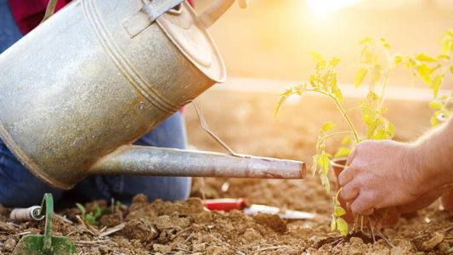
depth of the red-handled tool at pixel (252,208): 148cm
the spot at pixel (79,108) distance to camera: 113cm
point-to-point distance the red-handled tool at pixel (252,208)–the watering can spout at pixel (195,164): 31cm
depth to the watering can spout at pixel (195,164): 120cm
the spot at pixel (78,103) camera range: 113cm
camera depth of the spot at pixel (215,169): 120cm
the spot at pixel (58,167) observed depth: 118cm
